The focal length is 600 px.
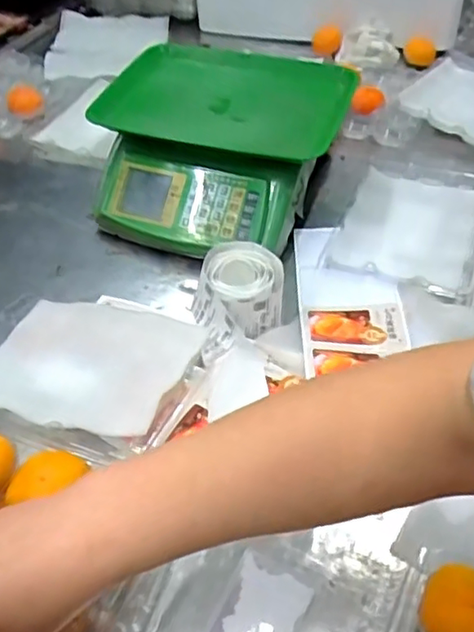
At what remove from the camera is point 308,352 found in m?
0.591

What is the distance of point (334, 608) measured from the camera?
443mm

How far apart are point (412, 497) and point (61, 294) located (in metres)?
0.476

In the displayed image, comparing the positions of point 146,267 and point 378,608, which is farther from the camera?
point 146,267

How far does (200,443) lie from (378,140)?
67.3cm

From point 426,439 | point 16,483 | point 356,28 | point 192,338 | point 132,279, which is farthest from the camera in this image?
point 356,28

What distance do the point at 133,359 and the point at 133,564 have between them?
0.266 m

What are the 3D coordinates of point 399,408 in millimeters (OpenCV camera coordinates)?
(85, 48, 311)

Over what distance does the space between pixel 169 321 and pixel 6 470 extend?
0.667ft

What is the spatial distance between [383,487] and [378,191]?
53.1 centimetres

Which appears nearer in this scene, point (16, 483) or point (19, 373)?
point (16, 483)

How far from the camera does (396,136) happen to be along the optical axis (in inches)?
34.62

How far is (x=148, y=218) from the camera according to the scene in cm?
71.0

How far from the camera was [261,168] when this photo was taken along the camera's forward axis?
2.254ft

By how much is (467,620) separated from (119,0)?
1202mm

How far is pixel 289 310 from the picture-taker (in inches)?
26.33

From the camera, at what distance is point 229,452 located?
1.049ft

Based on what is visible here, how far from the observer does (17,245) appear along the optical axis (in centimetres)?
75.7

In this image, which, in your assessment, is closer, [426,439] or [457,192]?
[426,439]

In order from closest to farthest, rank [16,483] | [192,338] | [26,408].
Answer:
[16,483]
[26,408]
[192,338]

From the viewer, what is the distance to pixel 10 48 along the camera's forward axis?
3.504 feet

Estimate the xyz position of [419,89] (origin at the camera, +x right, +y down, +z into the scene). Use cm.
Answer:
(27.3, -33.8, 89.2)

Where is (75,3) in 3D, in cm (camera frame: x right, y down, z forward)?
(-33.6, -65.0, 126.3)
